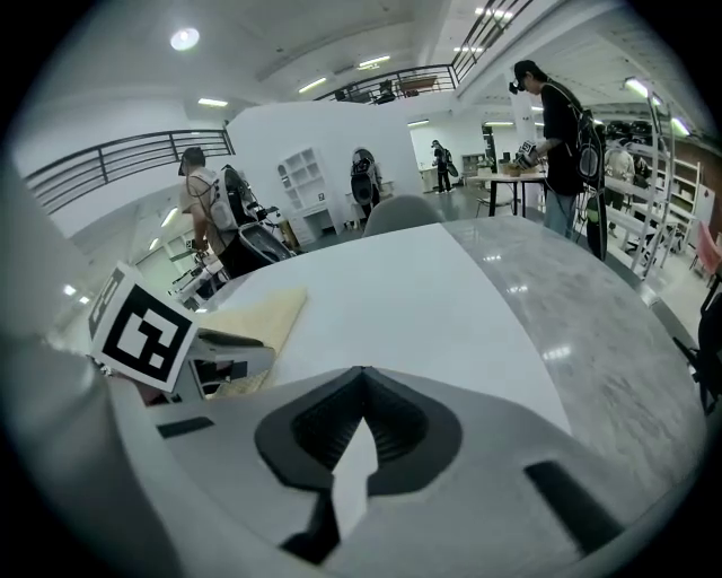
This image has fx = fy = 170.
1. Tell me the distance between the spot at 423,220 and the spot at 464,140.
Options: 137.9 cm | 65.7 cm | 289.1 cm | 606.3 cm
606.3 cm
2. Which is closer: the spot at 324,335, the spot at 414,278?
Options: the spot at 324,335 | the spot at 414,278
the spot at 324,335
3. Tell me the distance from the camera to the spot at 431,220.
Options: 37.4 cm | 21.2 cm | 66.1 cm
66.1 cm
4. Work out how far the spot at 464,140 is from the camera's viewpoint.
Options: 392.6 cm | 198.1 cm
392.6 cm
